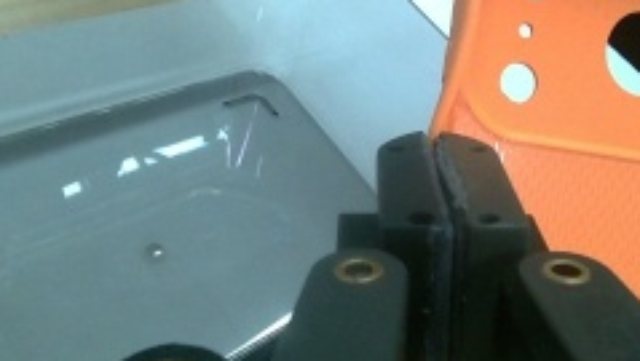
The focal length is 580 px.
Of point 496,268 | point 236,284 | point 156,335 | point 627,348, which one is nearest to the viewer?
point 627,348

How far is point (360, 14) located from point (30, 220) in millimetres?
167

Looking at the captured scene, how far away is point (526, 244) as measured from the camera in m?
0.077

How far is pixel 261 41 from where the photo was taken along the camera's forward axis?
0.359 meters

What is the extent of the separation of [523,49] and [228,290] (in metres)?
0.163

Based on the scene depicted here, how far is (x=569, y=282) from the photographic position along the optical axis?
0.068 metres

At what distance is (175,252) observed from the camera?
0.259m

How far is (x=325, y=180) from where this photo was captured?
304mm

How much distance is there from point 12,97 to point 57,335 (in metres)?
0.123

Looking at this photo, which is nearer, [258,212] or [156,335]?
[156,335]

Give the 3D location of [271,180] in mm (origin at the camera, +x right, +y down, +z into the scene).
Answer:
(-23, 1, 296)

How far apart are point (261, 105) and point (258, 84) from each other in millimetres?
16

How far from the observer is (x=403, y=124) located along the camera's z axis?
0.279 meters

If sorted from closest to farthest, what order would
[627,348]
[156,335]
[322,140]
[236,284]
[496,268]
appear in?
[627,348] → [496,268] → [156,335] → [236,284] → [322,140]

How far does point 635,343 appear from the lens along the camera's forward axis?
5.6 cm

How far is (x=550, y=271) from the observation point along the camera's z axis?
0.233 feet

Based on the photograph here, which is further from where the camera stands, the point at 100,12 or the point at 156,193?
the point at 100,12

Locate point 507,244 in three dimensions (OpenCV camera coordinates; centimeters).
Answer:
(2.6, 0.9, 7.7)

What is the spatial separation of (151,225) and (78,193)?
0.110ft

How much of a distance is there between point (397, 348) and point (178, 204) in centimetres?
22.6

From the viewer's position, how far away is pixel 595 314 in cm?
6.2

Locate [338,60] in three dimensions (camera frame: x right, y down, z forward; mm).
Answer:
(11, -60, 302)

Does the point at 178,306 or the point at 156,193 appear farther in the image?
the point at 156,193
